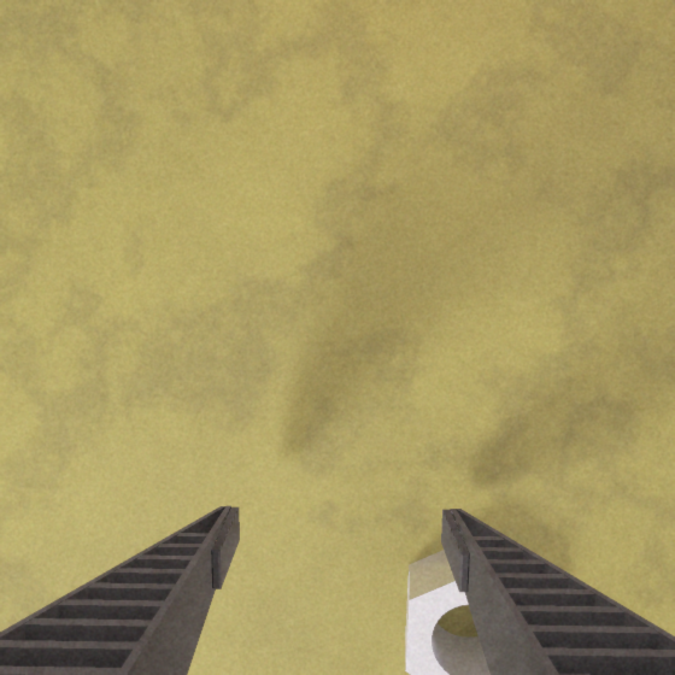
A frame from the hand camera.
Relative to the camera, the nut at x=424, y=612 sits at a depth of 145 millimetres.
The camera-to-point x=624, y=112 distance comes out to 147 millimetres.
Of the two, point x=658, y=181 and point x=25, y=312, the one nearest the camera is point x=658, y=181.
